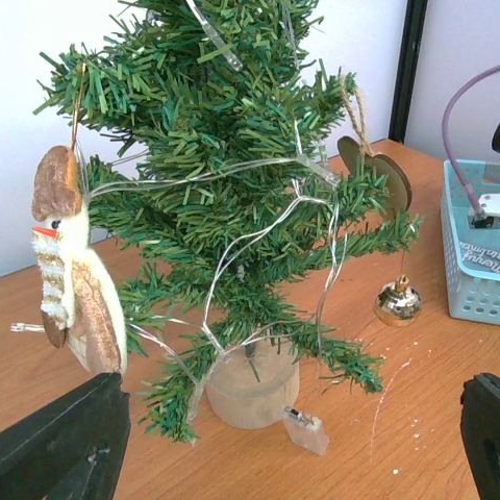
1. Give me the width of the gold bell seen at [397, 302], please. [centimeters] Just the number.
3.8
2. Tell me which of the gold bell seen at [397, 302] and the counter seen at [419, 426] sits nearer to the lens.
gold bell
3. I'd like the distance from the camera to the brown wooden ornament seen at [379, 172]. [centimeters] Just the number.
26.3
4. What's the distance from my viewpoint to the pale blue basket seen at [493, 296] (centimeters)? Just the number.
45.1
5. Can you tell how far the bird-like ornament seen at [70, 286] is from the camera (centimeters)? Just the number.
18.9
